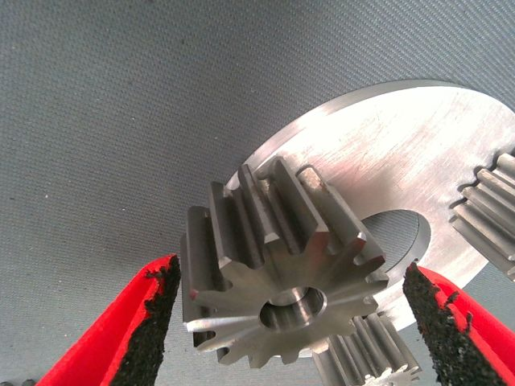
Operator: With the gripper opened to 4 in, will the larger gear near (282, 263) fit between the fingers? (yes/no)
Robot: Yes.
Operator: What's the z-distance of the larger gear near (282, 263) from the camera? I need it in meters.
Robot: 0.063 m.
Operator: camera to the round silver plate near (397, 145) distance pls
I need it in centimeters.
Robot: 9.2 cm.
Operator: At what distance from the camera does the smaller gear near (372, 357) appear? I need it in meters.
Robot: 0.129 m.
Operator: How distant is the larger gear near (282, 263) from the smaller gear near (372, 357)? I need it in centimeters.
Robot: 9.4 cm.
